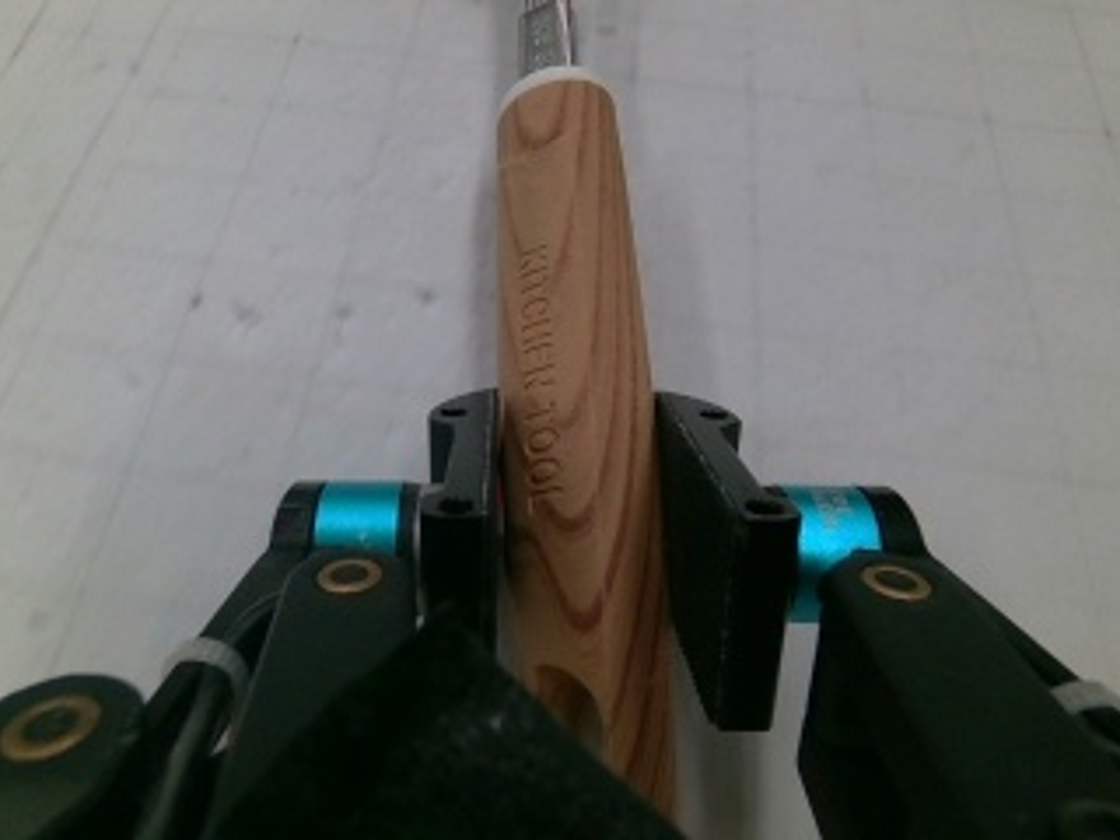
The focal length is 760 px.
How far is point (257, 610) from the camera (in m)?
0.068
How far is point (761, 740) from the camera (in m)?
0.094
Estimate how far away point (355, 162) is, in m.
0.145
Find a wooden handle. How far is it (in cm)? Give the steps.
Pixel: (568, 351)
Opposite edges: (505, 448), (652, 440)
Span in the image = sqrt((652 - 505)^2 + (448 - 440)^2) = 147 px
Physical span ≈ 1.7 cm
Distance = focal length * physical span / span in the image = 760 * 1.7 / 147 = 8.8 cm
